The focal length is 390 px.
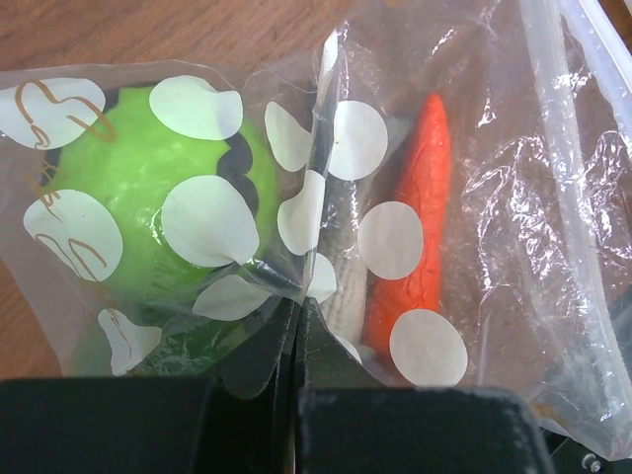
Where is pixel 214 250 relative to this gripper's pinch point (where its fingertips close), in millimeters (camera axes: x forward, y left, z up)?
(-31, 25, 21)

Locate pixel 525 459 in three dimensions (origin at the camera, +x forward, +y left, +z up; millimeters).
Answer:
(30, -16, -17)

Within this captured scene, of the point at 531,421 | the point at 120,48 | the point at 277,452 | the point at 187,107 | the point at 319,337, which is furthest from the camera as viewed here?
the point at 120,48

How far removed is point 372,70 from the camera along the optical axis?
183 mm

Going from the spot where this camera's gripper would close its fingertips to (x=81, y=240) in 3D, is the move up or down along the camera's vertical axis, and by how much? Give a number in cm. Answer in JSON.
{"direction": "up", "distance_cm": 2.4}

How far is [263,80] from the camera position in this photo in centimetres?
18.2

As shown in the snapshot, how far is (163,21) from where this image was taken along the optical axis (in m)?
0.172

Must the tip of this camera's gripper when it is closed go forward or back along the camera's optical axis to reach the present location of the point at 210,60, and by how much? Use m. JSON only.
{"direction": "forward", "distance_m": 0.031}

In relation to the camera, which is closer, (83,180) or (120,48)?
(83,180)

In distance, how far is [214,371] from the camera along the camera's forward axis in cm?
7.9

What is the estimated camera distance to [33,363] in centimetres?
18.7

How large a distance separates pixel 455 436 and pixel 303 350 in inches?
2.52

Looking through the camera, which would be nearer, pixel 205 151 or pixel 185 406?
pixel 185 406

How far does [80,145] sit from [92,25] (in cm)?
8.8

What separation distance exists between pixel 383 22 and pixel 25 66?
16.3 centimetres

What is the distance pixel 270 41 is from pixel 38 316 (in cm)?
17.3

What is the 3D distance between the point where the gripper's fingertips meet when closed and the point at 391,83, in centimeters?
11.5

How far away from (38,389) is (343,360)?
2.47 inches

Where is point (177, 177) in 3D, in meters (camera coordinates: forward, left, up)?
(0.114, 0.043, 0.019)

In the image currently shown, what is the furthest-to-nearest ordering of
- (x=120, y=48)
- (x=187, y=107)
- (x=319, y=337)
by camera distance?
(x=120, y=48), (x=187, y=107), (x=319, y=337)

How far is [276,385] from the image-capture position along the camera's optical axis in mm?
70

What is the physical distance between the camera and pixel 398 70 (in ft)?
0.620

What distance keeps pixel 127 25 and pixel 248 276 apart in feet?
0.431

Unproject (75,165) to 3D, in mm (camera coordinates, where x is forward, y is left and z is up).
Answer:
(112, 73, 22)

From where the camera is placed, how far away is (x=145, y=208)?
4.39 inches

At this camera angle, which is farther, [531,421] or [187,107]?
[187,107]

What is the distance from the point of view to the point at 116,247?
0.112 metres
